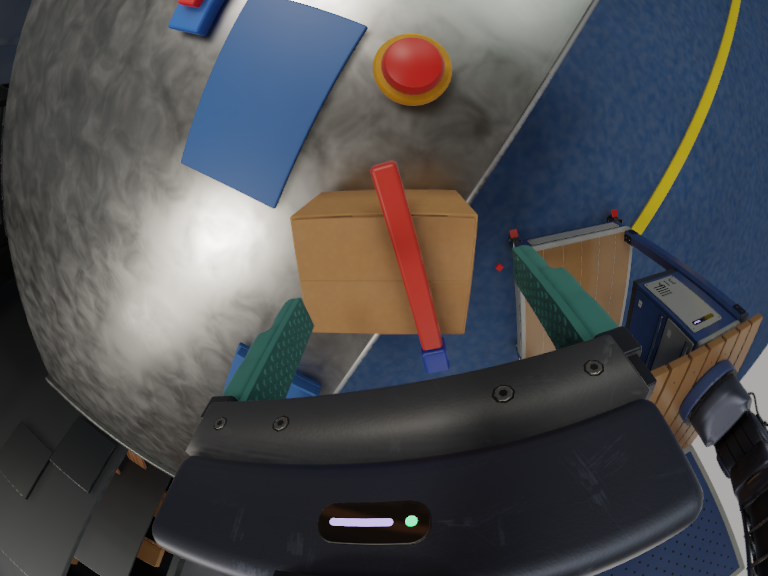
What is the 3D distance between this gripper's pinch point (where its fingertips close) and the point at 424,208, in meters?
0.079

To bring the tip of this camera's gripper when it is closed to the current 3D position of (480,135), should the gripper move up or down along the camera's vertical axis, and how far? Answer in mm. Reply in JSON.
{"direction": "up", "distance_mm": 141}

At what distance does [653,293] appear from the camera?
619 millimetres

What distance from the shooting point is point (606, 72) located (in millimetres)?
758

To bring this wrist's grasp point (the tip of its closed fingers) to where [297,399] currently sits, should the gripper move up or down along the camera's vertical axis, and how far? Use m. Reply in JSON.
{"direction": "down", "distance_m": 0.027}

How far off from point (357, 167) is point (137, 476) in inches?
138.65

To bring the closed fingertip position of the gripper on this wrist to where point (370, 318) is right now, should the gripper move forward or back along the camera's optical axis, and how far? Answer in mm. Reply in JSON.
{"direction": "forward", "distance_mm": 82}

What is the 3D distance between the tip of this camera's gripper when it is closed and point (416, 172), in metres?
0.157

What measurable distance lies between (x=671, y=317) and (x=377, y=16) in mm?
890

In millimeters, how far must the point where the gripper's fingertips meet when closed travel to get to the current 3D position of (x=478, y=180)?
171

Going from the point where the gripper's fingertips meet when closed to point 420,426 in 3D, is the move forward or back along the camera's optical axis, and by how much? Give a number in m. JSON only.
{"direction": "back", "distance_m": 0.098}

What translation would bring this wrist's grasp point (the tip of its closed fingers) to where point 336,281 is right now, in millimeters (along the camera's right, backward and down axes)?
(-47, -68, -6)

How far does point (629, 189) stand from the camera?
0.984m

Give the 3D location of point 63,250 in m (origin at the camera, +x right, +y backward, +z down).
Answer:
(-0.593, -0.327, -0.069)

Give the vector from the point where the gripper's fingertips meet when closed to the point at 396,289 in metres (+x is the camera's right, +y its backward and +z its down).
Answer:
(-0.002, -0.068, 0.000)

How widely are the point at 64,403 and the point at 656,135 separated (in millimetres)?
3340

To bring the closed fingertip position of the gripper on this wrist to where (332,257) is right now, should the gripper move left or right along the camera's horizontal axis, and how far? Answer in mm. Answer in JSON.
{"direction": "left", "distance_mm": 48}

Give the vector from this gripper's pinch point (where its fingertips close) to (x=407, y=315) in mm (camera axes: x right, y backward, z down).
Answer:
(7, -79, 20)

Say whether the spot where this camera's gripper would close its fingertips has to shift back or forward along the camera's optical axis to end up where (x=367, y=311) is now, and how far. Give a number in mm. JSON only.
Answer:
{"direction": "forward", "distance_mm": 79}

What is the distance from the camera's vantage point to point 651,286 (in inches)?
25.34
